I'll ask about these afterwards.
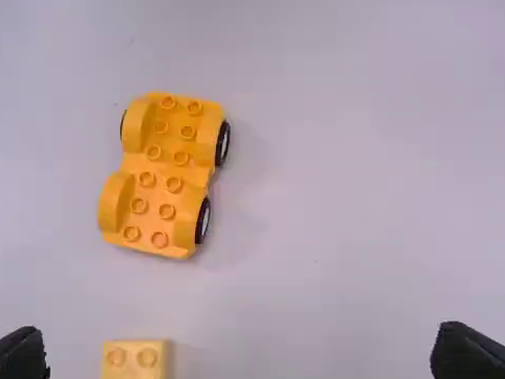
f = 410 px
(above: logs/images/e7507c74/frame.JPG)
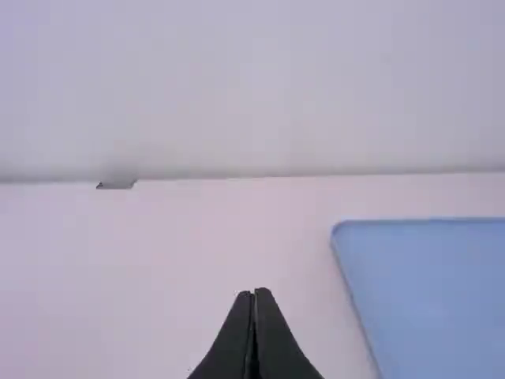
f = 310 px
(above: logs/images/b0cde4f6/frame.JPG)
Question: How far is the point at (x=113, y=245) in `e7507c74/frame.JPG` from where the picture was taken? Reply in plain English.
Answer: The estimated depth of the point at (x=113, y=245) in `e7507c74/frame.JPG` from the camera is 24.0 centimeters.

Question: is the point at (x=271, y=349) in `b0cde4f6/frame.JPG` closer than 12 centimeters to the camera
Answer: Yes

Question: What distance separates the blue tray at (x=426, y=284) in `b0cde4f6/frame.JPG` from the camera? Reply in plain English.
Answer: The blue tray at (x=426, y=284) in `b0cde4f6/frame.JPG` is at a depth of 34.8 centimeters.

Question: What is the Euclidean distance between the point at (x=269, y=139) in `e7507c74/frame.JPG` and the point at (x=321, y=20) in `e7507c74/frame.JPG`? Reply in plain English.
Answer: Straight-line distance, the point at (x=269, y=139) in `e7507c74/frame.JPG` to the point at (x=321, y=20) in `e7507c74/frame.JPG`: 9.5 centimeters.

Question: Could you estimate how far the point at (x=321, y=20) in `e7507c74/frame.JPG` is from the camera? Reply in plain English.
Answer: Along the camera's viewing axis, the point at (x=321, y=20) in `e7507c74/frame.JPG` is 28.4 centimeters out.

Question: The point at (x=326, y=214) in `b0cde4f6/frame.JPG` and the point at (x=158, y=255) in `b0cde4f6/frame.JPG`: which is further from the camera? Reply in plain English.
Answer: Of the point at (x=326, y=214) in `b0cde4f6/frame.JPG` and the point at (x=158, y=255) in `b0cde4f6/frame.JPG`, the camera is farther from the point at (x=326, y=214) in `b0cde4f6/frame.JPG`.

